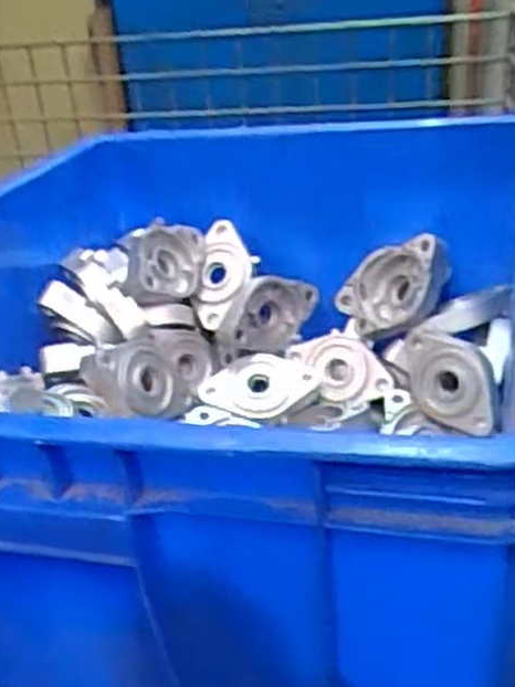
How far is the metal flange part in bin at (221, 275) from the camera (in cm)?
76.8
